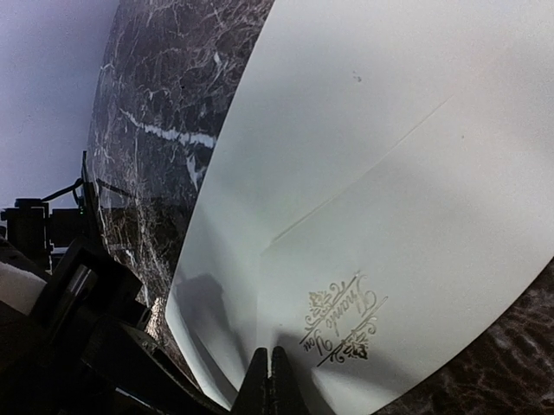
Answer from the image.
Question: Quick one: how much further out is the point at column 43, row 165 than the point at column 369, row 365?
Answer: about 0.427m

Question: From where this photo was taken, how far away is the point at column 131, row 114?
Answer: about 0.237m

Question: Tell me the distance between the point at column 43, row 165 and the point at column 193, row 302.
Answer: about 0.576m

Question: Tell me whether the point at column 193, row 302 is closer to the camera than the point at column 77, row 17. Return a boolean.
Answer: true

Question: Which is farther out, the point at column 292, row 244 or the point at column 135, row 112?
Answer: the point at column 135, row 112

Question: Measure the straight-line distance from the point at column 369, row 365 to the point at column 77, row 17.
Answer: about 0.609m

